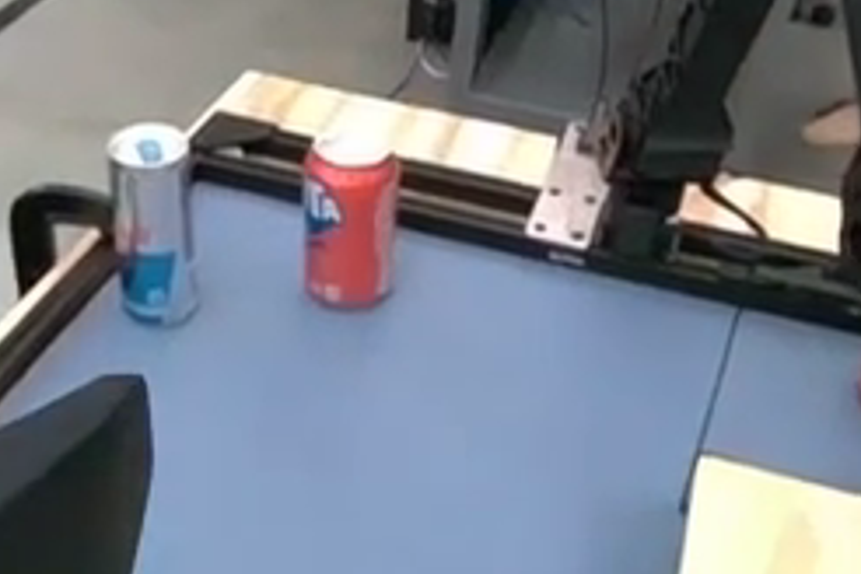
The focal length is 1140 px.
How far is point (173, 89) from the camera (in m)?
2.826
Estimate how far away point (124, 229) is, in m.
0.769
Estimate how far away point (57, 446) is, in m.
0.088
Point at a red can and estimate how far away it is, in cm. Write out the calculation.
Pixel: (351, 194)
Endpoints: (351, 138), (351, 306)
Apparent size = 306 - 138 = 168 px
True size ~ 12.4 cm
Depth = focal length * true size / apparent size = 1140 * 12.4 / 168 = 84.1 cm
